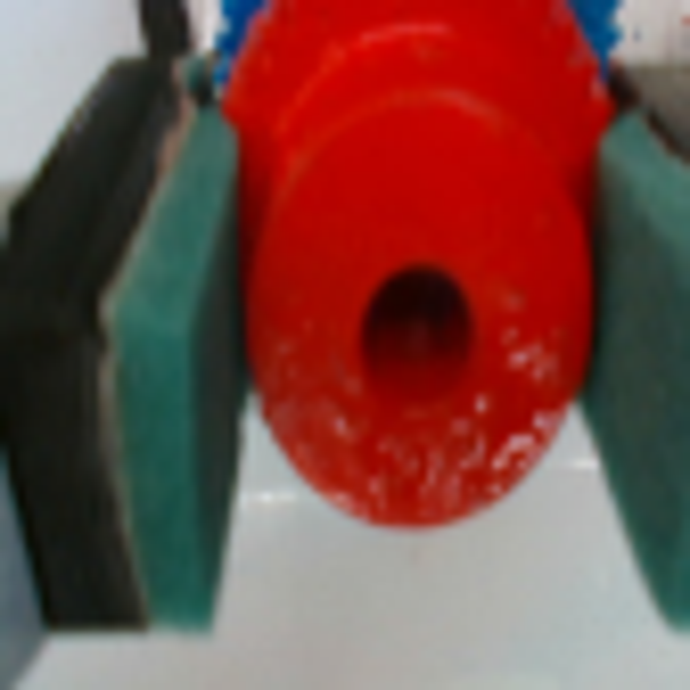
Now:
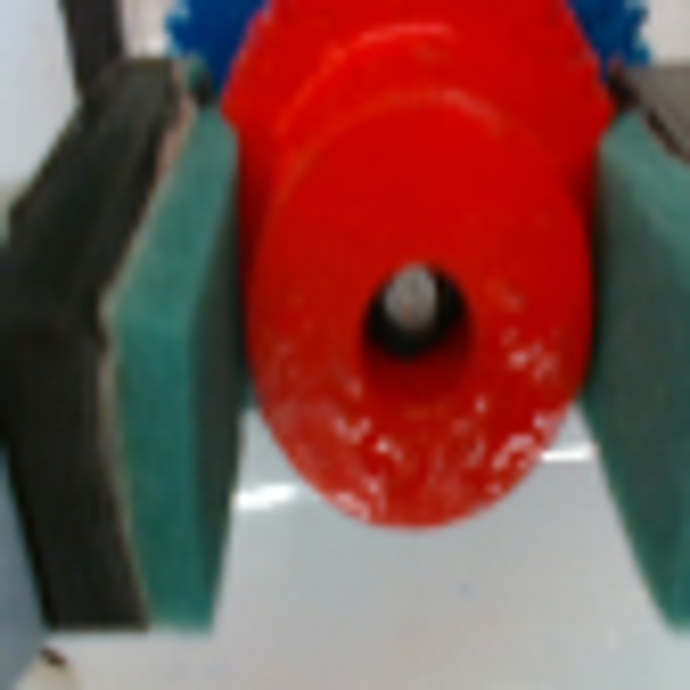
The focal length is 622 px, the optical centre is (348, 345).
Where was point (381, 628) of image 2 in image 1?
[407, 635]
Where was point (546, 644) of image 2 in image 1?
[568, 648]
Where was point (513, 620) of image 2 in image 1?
[536, 625]
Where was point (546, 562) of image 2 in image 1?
[570, 568]
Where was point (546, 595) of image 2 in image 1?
[569, 600]
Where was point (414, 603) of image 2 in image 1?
[440, 610]
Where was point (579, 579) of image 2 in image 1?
[601, 583]
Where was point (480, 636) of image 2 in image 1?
[504, 641]
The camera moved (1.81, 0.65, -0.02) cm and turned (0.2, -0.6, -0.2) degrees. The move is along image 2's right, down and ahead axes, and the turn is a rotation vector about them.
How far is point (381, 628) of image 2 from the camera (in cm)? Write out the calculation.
In image 1: (407, 635)
Lens distortion: too large to triangulate
Depth by eye: about 34.9 cm
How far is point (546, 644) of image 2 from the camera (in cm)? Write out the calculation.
In image 1: (568, 648)
Lens distortion: too large to triangulate
Depth by eye: about 35.5 cm
